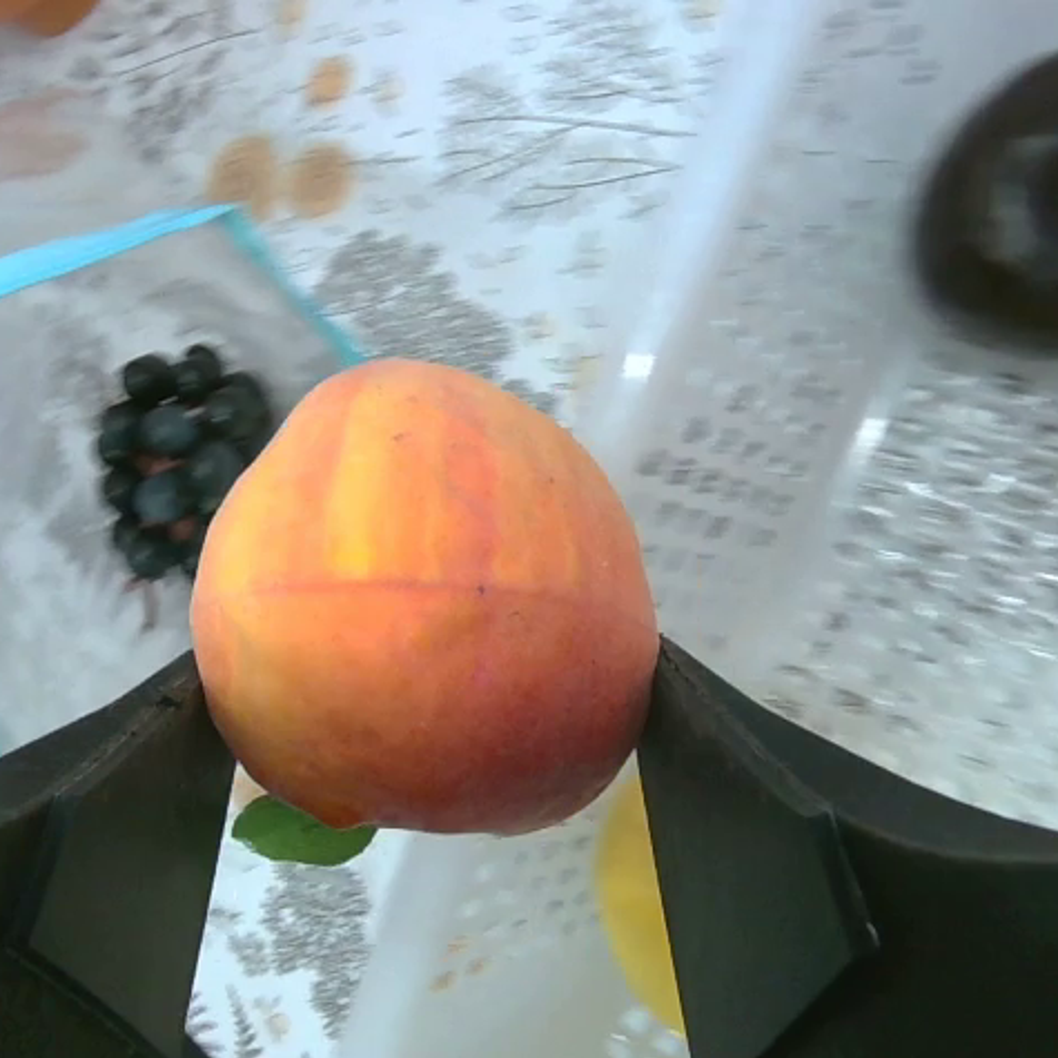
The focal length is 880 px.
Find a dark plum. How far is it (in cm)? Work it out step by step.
Location: (1050, 188)
Edges: (1034, 65), (1034, 348)
Size in pixels = 348 - 65 = 283 px
Real size ≈ 5.7 cm
Depth = focal length * real size / size in pixels = 880 * 5.7 / 283 = 17.7 cm
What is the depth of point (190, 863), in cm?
11.3
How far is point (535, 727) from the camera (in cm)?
11.2
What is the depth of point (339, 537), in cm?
10.9
